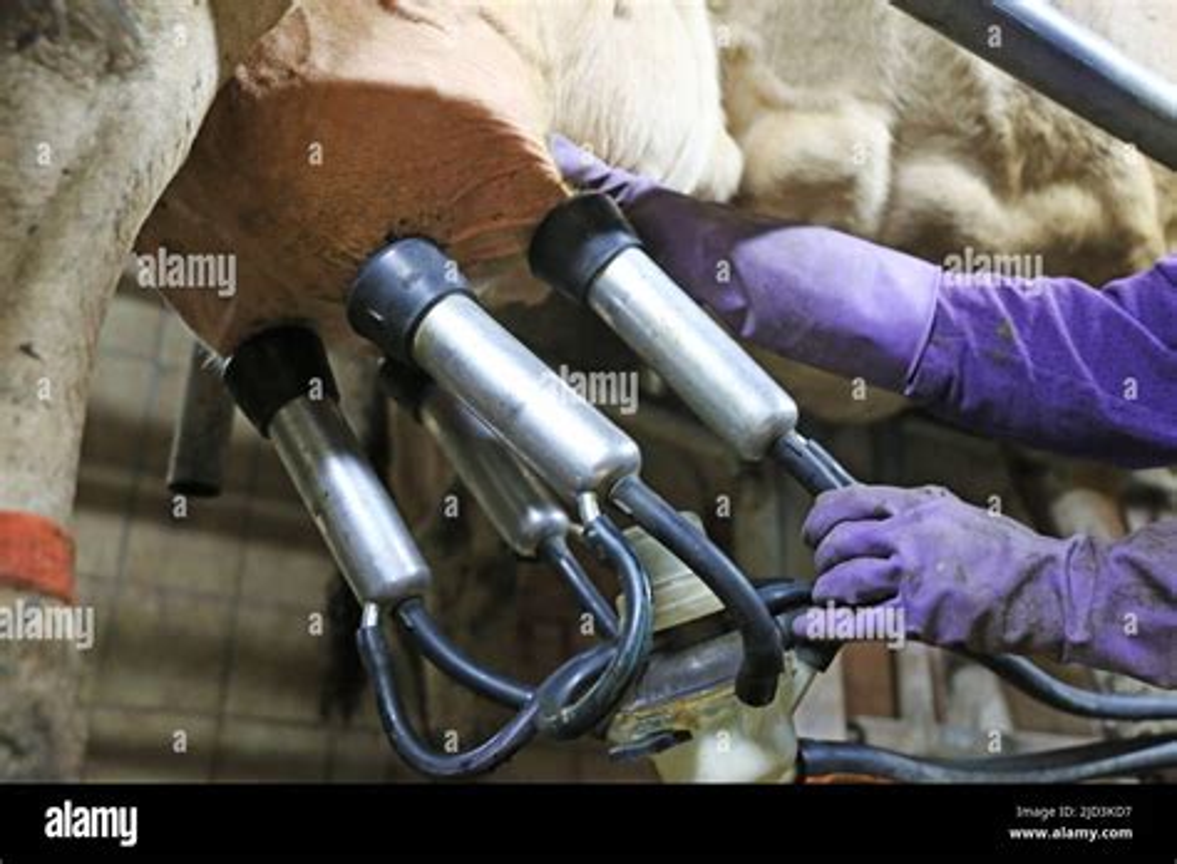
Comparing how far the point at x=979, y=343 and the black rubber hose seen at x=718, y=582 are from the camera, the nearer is the black rubber hose seen at x=718, y=582.
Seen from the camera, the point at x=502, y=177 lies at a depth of 45 inches.
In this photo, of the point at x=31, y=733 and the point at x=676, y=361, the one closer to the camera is the point at x=31, y=733.
